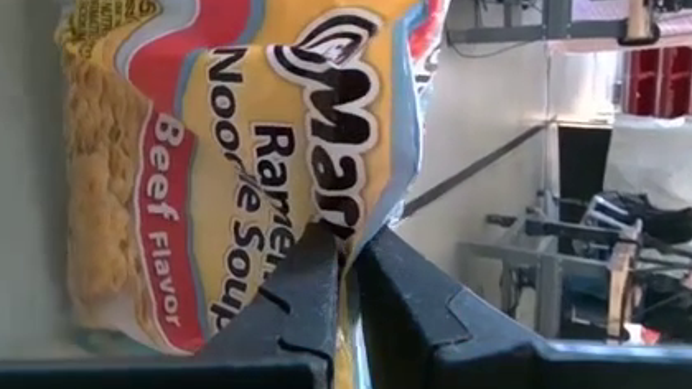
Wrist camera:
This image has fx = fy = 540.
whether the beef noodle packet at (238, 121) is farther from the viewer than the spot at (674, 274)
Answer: no
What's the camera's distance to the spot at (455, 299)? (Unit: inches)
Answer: about 3.0 inches
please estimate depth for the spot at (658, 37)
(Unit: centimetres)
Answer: about 251.5 centimetres
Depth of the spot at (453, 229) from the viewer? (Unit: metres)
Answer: about 3.052 metres
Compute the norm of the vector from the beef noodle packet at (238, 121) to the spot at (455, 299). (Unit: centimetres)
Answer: about 5.7 centimetres
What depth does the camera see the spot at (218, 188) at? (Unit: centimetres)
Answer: about 11.3 centimetres
